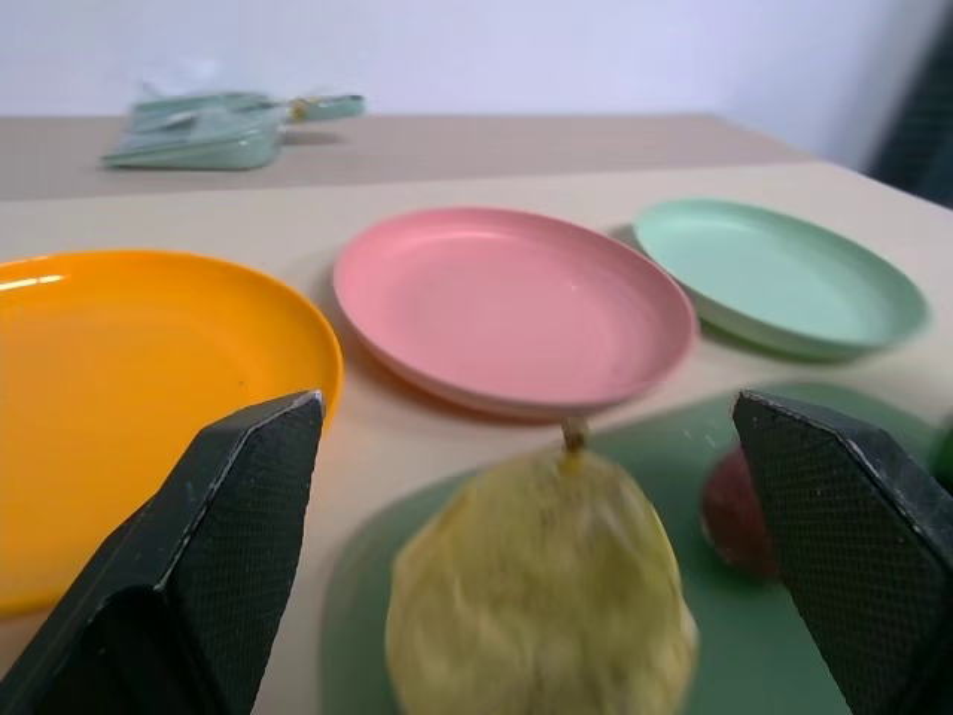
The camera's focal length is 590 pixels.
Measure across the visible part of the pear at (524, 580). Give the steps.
Real size ≈ 6.5 cm
Edge pixels: (392, 580), (681, 580)
Apparent size = 681 - 392 = 289 px
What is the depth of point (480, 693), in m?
0.114
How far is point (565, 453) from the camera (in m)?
0.125
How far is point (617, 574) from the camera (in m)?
0.113
